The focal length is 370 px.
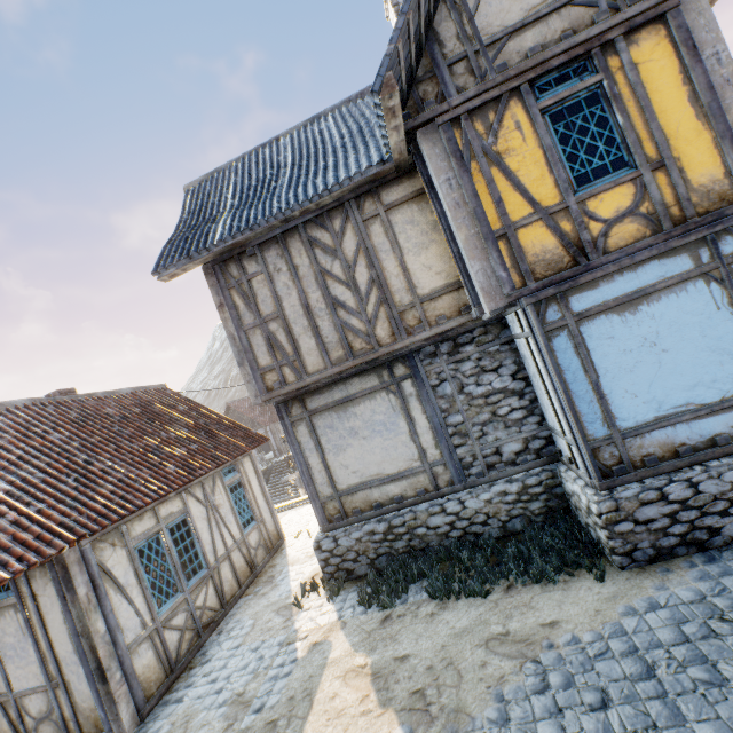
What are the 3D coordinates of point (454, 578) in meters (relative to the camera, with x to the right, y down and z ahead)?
(1.47, 3.57, 6.16)

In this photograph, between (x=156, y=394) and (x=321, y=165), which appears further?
(x=156, y=394)

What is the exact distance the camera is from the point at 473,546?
21.7ft

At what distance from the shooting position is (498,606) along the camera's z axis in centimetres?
524

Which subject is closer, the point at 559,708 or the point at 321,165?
the point at 559,708

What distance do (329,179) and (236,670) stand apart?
858 centimetres

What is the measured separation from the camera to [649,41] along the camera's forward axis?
503 centimetres

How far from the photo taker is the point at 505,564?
5.77 meters

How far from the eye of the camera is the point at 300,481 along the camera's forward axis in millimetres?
23828

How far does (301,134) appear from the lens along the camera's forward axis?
8727 mm

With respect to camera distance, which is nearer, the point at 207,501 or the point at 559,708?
the point at 559,708

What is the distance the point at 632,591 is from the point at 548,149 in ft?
19.8

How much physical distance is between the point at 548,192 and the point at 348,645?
7.40 m

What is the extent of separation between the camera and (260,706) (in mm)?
5094

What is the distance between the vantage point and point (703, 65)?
192 inches

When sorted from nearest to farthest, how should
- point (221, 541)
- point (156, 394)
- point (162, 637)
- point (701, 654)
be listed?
point (701, 654)
point (162, 637)
point (221, 541)
point (156, 394)

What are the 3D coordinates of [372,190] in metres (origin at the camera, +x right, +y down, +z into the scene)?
(0.11, -3.18, 6.63)

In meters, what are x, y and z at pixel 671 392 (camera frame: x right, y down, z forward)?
(4.23, 0.36, 5.08)

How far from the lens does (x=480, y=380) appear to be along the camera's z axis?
7.03 m

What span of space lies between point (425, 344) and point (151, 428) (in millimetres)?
7614

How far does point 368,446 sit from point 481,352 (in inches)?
115

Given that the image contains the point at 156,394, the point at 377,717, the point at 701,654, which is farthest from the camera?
the point at 156,394

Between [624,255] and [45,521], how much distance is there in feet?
31.1
